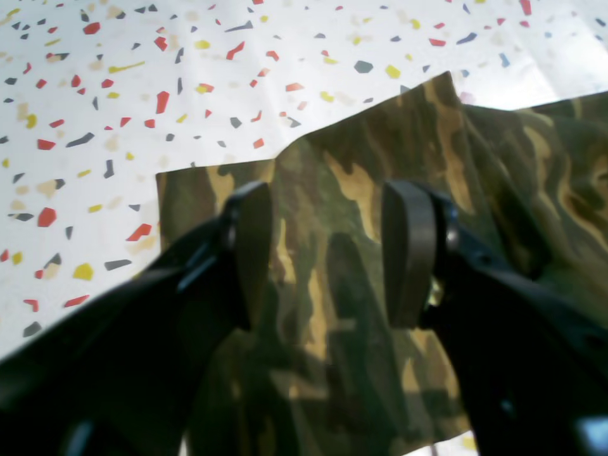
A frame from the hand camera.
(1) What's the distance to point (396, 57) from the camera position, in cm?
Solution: around 25.5 centimeters
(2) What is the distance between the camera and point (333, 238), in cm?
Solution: around 19.5 centimeters
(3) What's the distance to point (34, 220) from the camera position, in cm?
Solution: around 23.3 centimeters
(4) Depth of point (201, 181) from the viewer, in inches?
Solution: around 8.8 inches
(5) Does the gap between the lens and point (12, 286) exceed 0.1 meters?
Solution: yep
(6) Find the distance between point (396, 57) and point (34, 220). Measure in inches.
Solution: around 10.6 inches
